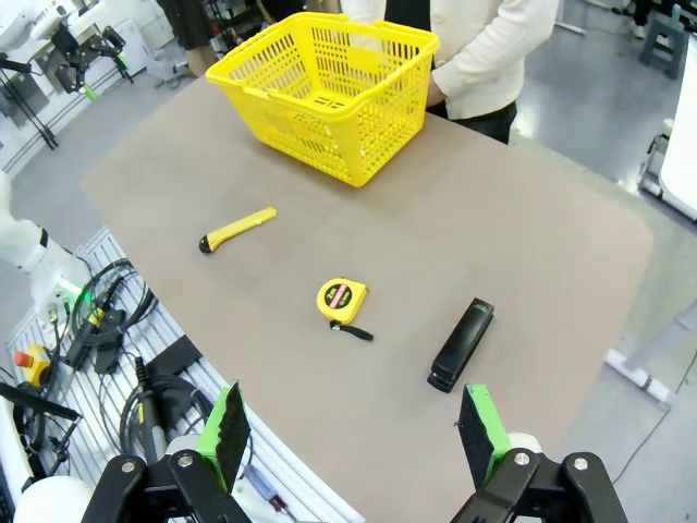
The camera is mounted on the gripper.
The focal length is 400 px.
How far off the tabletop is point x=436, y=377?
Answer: About 28 millimetres
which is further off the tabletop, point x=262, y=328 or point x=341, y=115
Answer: Point x=341, y=115
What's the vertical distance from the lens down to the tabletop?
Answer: About 482 millimetres
